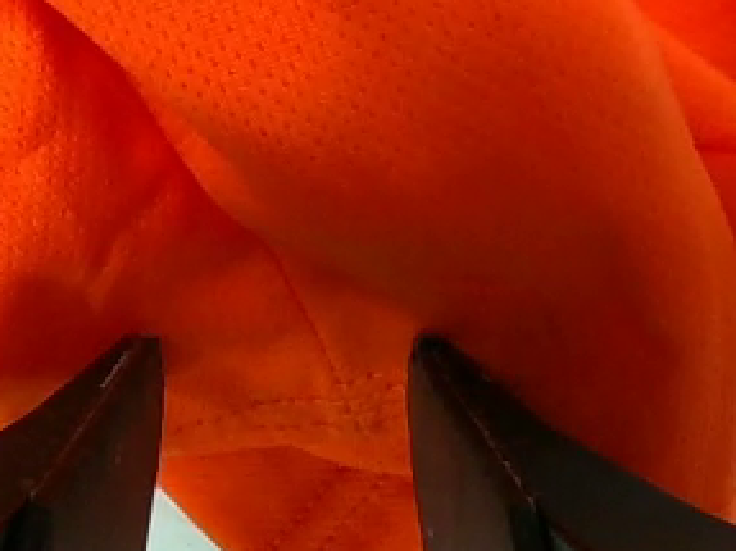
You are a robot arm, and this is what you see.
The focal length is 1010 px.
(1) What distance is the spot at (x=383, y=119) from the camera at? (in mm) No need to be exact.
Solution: 111 millimeters
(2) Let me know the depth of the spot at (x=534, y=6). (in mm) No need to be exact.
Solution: 104 millimeters
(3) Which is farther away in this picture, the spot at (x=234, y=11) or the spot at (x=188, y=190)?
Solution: The spot at (x=188, y=190)
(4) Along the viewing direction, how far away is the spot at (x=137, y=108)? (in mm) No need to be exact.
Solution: 135 millimeters
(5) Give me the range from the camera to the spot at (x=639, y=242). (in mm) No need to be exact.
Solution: 117 millimeters
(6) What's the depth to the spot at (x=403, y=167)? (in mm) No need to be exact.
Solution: 115 millimeters
